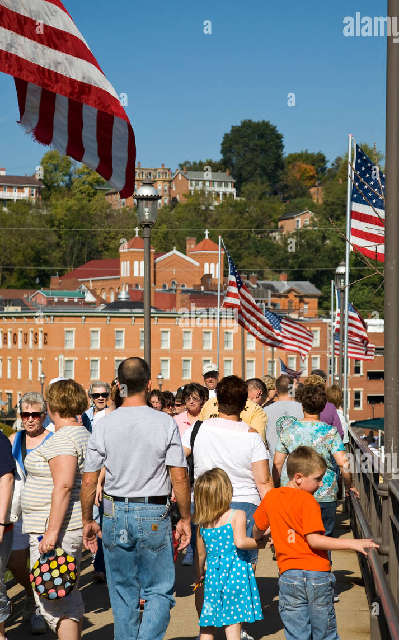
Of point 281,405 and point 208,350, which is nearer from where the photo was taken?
point 281,405

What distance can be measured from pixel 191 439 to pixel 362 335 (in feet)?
63.8

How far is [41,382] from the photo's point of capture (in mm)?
60419

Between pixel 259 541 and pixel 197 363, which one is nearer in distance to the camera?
pixel 259 541

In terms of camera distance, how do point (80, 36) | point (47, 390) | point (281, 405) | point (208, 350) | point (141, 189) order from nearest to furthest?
1. point (80, 36)
2. point (47, 390)
3. point (281, 405)
4. point (141, 189)
5. point (208, 350)

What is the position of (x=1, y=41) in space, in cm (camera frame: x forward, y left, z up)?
(477, 103, 145)

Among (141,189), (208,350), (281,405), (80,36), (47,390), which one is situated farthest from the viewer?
(208,350)

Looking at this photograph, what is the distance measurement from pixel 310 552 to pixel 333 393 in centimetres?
616

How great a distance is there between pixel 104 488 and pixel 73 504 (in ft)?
1.38

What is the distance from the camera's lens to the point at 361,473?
10.1m

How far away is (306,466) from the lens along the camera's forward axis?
206 inches

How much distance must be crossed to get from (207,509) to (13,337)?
71.6 meters

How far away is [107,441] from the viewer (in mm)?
5714

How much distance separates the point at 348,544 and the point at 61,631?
2217 mm

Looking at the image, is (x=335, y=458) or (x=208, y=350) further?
(x=208, y=350)

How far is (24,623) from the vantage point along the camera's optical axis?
7.62 metres

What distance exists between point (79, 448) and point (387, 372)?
219cm

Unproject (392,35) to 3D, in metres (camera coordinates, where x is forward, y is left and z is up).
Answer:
(6.56, -1.39, 2.04)

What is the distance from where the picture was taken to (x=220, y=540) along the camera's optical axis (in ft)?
18.8

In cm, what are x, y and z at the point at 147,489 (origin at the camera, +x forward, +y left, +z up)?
(564, 33, -106)

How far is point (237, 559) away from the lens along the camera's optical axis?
572 centimetres

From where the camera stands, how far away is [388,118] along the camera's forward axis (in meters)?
6.61

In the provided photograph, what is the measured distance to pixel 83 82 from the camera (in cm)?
523
